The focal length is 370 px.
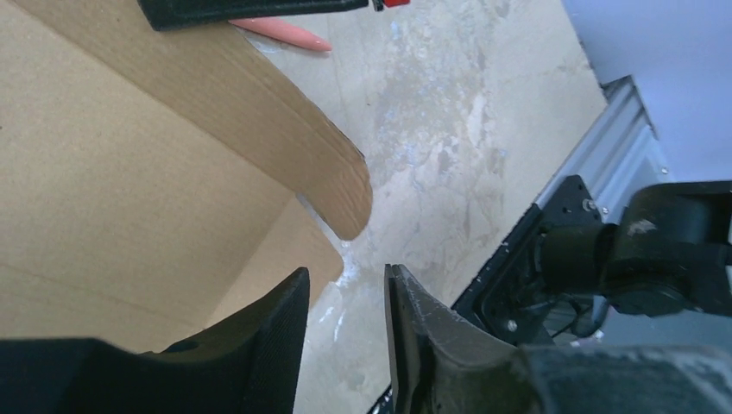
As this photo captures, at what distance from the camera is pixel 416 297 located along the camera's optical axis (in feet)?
0.365

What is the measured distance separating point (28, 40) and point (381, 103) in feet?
0.662

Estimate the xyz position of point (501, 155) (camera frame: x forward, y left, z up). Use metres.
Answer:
(0.352, -0.123, 0.052)

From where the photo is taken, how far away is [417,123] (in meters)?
0.302

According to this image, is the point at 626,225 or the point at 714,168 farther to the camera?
the point at 714,168

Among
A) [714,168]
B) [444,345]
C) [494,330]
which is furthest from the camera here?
[714,168]

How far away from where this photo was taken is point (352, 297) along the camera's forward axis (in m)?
0.261

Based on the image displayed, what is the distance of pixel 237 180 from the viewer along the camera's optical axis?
0.189m

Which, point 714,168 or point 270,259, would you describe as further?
point 714,168

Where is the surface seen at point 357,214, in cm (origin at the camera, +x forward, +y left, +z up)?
(19.7, 0.7, -0.2)

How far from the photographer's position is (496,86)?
0.356 metres

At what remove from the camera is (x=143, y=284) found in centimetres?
18.5

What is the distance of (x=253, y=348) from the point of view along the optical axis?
0.075m

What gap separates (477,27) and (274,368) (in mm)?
357

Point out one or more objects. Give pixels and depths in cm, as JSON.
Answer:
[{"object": "box panel", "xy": [129, 198], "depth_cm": 17.0}]

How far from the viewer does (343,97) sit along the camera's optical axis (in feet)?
0.884

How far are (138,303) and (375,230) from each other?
153 millimetres

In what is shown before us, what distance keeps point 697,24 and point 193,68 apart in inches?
20.57
